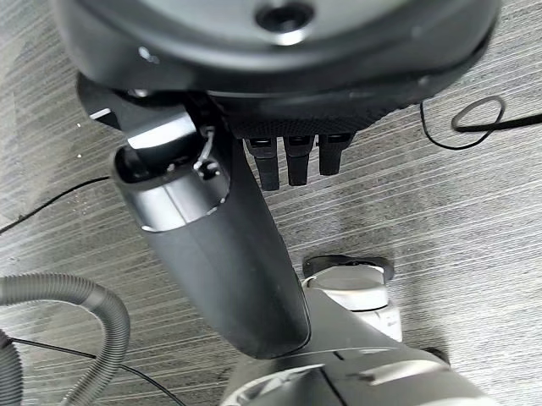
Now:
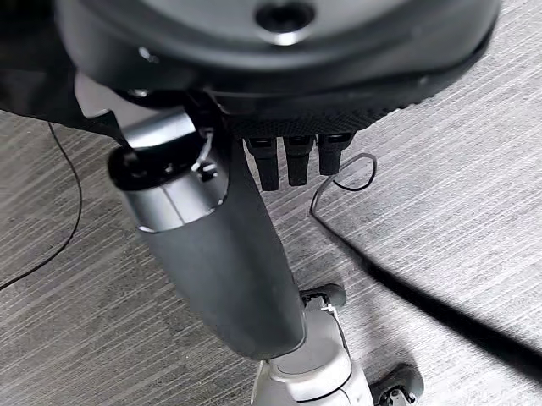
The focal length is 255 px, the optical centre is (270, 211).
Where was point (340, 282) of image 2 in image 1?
[391, 258]
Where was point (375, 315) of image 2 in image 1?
[420, 298]
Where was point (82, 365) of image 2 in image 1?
[138, 272]
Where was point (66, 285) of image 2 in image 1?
hidden
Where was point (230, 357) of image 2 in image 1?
hidden
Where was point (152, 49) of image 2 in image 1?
on the gripper
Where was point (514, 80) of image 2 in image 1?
out of view
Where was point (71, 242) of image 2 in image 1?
hidden
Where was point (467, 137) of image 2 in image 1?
out of view
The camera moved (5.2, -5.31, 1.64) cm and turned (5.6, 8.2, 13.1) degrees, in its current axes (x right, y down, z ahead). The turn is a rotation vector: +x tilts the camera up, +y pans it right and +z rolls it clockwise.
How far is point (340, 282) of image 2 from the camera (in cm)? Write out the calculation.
Match in image 1: (391, 258)
Lens distortion: small
With the camera's turn undone = (391, 258) rotated by (-5.6, -8.2, -13.1) degrees = (361, 257)
Disparity in y = 257 - 282 = -25 px
Pixels from centre = 257 - 211 = 46 px
Depth = (focal length * move down - pixels from centre * move ahead) / disparity = (255 * (-5.31) - 46 * 1.64) / (-25) = (-1354.05 - 75.44) / (-25) = -1429.49 / (-25) = 57.2 cm
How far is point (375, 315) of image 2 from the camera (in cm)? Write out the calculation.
Match in image 1: (420, 298)
Lens distortion: small
With the camera's turn undone = (420, 298) rotated by (-5.6, -8.2, -13.1) degrees = (396, 288)
Disparity in y = 288 - 315 = -27 px
Pixels from centre = 288 - 211 = 77 px
Depth = (focal length * move down - pixels from centre * move ahead) / disparity = (255 * (-5.31) - 77 * 1.64) / (-27) = (-1354.05 - 126.28) / (-27) = -1480.33 / (-27) = 54.8 cm
